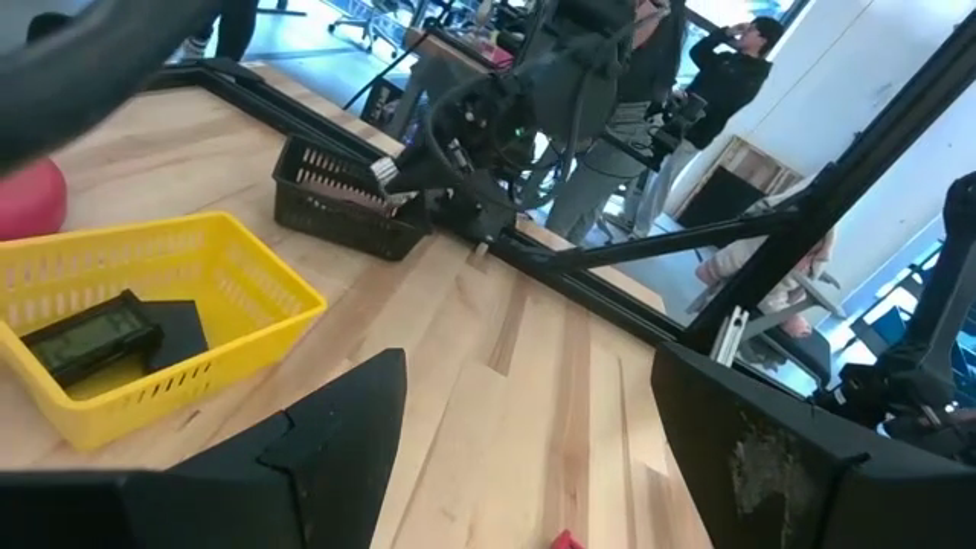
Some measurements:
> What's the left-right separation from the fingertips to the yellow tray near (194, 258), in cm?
left: 22.2 centimetres
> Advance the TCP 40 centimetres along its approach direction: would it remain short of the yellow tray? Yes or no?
no
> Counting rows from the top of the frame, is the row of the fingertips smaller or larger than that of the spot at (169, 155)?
larger
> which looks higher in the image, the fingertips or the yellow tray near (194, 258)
the yellow tray near (194, 258)
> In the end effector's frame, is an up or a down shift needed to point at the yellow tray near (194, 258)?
down
